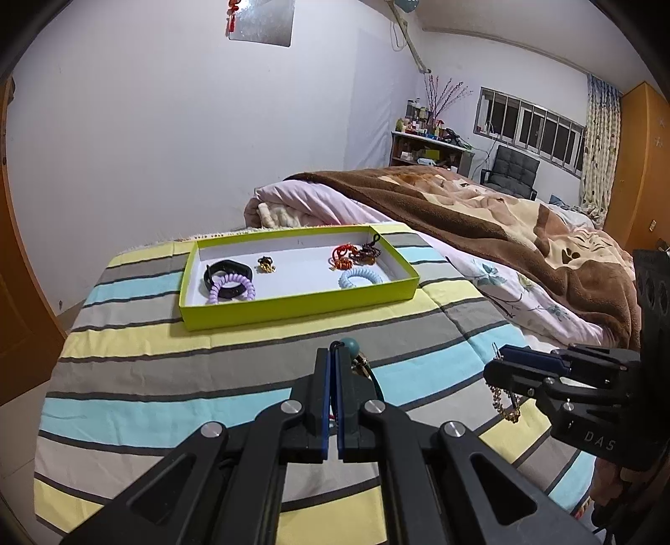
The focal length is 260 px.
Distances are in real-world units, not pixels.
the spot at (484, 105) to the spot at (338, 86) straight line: 152 cm
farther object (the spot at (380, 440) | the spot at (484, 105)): the spot at (484, 105)
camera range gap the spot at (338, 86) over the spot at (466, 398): 116 cm
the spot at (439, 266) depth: 39 cm
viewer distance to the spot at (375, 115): 179 cm
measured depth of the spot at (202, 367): 21 cm
